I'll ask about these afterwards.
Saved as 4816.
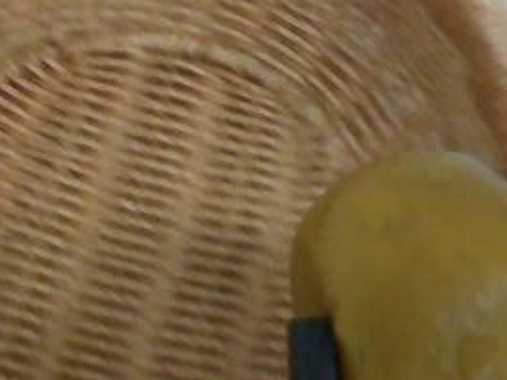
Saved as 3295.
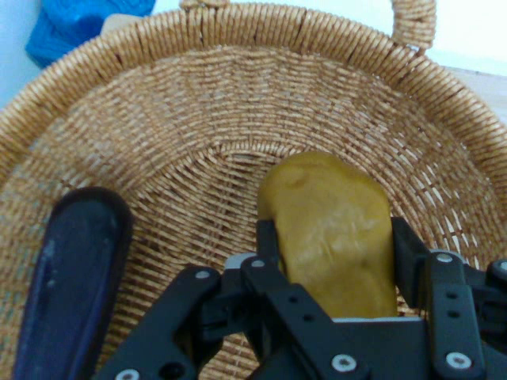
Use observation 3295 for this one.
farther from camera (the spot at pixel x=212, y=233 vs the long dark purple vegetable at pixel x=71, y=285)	The spot at pixel x=212, y=233
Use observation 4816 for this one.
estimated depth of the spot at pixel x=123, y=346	362 mm
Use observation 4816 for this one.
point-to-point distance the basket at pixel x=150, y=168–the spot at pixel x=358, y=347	211 mm
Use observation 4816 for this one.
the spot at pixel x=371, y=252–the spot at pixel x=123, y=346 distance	186 mm
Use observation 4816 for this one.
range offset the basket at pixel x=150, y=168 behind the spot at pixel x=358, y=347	203 mm
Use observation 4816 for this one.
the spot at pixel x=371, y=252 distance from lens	191 mm
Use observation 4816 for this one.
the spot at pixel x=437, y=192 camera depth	197 mm
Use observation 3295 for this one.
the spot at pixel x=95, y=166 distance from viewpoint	261 mm
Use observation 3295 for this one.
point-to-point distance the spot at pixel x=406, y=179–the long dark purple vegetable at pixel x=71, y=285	177 mm
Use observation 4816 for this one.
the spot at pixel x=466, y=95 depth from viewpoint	332 mm
